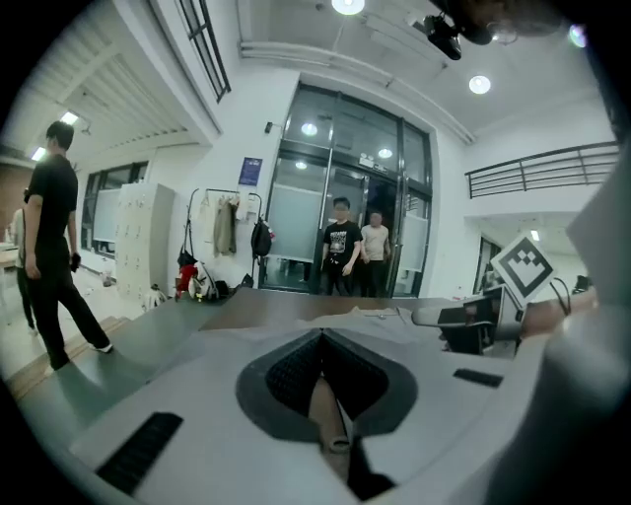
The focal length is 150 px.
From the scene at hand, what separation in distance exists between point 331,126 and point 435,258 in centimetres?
348.2

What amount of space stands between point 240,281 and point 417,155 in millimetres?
4688

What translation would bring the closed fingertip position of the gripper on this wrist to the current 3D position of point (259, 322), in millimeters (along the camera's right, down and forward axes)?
(-164, 127, 254)

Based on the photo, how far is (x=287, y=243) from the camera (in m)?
2.508

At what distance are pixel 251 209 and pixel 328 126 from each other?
2.238m

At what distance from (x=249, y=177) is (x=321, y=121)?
1.877 metres

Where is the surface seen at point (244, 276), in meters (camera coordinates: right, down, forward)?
(-1.116, 0.334, 2.097)

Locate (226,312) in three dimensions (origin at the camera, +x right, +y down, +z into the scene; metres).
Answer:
(-0.264, 0.166, 0.374)

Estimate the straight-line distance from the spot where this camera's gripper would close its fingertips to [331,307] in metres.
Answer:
0.455

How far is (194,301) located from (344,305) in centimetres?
208.2

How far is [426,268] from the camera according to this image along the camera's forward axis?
9.662 feet

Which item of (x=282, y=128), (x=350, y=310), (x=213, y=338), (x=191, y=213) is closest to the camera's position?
(x=213, y=338)

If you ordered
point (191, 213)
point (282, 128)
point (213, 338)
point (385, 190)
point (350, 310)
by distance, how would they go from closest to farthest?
point (213, 338), point (350, 310), point (191, 213), point (282, 128), point (385, 190)

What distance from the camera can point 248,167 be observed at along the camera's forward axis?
1929mm

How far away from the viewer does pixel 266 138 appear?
1924 millimetres

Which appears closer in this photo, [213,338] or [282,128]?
[213,338]

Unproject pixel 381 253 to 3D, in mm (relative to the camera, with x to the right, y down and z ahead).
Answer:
(1052, -8, 2394)

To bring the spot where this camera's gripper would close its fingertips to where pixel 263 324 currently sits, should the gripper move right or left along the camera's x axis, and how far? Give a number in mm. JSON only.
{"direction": "left", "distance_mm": 149}

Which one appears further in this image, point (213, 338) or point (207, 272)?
point (207, 272)

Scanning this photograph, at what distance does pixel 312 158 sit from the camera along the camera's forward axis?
237.6 centimetres

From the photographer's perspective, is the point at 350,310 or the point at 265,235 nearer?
the point at 350,310

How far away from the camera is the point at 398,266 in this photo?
281.8 cm

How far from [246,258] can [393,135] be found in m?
4.027

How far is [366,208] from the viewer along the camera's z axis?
2663 mm

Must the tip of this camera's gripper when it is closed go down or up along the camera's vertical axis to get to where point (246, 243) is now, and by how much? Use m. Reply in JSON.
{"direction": "up", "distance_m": 0.220}

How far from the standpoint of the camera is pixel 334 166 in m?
2.465

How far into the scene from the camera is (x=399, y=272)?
3.022m
